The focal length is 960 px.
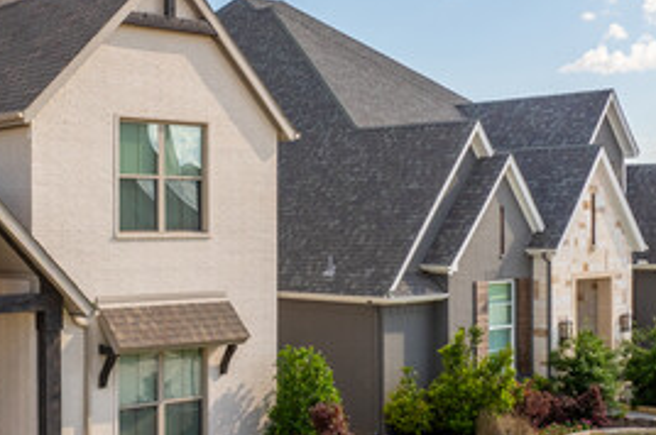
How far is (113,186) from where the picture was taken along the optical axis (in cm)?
1568

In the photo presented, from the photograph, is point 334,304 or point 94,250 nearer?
point 94,250

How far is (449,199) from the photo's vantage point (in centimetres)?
2454

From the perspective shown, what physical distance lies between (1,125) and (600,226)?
19.0 meters

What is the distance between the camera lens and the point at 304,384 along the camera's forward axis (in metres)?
17.0

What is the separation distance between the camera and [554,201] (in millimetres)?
27473

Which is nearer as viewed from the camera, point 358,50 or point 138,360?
point 138,360

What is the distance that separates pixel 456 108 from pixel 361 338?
18153mm

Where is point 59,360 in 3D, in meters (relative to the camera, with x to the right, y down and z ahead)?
(-4.09, 2.19, 14.34)

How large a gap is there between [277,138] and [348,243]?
5.68 m

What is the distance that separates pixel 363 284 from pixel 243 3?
15779 millimetres

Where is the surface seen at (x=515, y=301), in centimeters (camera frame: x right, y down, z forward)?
(479, 219, 2609)

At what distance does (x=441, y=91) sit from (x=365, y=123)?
31.9 ft

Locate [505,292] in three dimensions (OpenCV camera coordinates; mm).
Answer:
(4489, 1918, 25793)

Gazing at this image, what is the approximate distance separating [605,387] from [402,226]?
671 cm

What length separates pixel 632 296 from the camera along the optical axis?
1310 inches

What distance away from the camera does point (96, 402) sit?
49.8 ft

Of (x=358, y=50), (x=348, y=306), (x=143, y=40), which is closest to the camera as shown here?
(x=143, y=40)

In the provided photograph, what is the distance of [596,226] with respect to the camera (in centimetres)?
2838

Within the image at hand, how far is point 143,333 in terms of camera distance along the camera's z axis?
1551 centimetres

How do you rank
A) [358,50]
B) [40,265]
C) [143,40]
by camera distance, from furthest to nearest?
[358,50]
[143,40]
[40,265]

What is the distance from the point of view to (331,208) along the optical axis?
25328 mm

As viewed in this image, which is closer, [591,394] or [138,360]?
[138,360]
